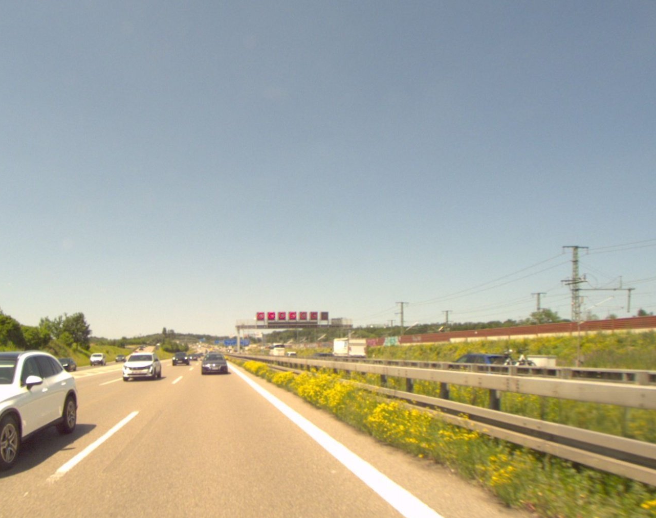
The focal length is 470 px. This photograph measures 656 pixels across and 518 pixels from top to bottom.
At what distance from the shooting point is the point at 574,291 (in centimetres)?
7044

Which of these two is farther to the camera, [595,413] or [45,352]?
[45,352]

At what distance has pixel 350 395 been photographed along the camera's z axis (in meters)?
9.76

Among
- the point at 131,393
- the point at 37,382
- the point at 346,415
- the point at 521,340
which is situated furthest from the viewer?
the point at 521,340

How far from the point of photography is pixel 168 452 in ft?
22.5

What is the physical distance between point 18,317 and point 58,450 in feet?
211

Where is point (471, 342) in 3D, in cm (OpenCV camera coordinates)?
(1794, 1149, 6787)

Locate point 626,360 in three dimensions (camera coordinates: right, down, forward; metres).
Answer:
(19.53, 7.45, 37.48)

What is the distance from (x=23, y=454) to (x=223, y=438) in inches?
140

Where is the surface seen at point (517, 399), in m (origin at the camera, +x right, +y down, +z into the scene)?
(2.04, 1.62, 5.77)

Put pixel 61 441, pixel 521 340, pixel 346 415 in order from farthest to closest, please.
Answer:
pixel 521 340, pixel 346 415, pixel 61 441

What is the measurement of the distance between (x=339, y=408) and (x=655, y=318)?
43.6 meters

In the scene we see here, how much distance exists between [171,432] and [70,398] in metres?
2.18

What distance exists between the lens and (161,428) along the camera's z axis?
9065mm

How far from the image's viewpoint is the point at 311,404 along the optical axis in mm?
12128

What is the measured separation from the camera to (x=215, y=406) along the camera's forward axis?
12.8 m

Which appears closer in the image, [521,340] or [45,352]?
[521,340]

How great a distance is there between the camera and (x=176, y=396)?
15.8 m

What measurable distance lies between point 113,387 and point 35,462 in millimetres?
15415

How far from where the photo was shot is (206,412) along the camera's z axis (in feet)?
38.3

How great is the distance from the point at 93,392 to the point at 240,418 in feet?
33.6

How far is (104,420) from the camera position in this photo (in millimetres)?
10136

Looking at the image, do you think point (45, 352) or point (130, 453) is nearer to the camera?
point (130, 453)
